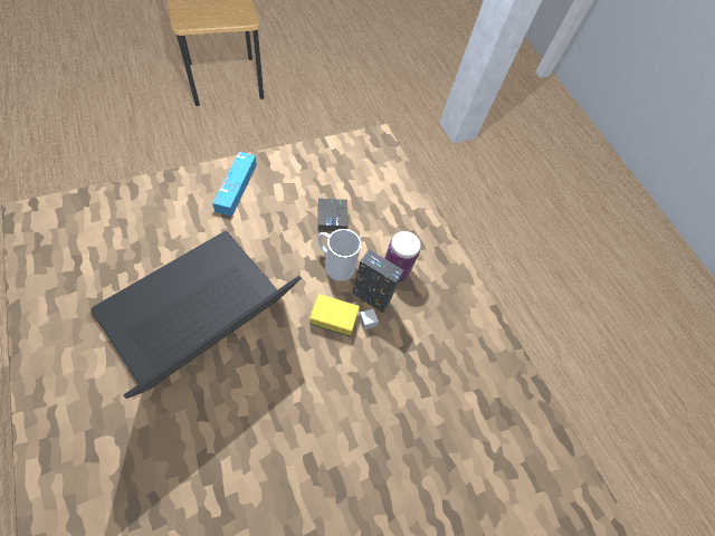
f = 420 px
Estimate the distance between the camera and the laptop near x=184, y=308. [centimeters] 92.3 cm, roughly.
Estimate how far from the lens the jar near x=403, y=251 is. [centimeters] Its depth is about 92.4 cm.
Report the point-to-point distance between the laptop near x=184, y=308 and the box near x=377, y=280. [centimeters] My estimate is 43.0 cm.
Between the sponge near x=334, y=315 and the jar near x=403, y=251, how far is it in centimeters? Around 20.9 cm.
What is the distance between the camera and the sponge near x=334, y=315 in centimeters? It's roughly 93.0 cm from the lens.
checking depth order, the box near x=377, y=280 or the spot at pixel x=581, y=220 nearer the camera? The box near x=377, y=280 is closest.
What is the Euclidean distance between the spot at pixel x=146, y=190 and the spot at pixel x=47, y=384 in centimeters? roughly 50.6 cm
